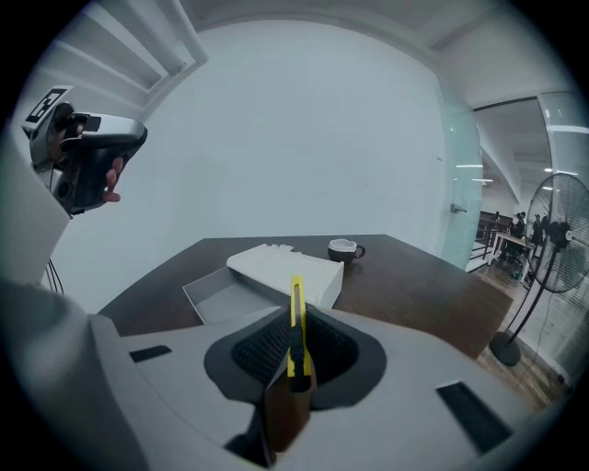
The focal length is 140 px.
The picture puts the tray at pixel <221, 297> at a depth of 304 mm.
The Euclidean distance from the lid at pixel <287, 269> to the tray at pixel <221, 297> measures 181 mm.
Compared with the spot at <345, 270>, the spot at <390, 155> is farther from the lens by 343 mm.
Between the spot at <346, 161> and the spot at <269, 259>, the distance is 782 mm.
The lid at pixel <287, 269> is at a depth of 316 mm.
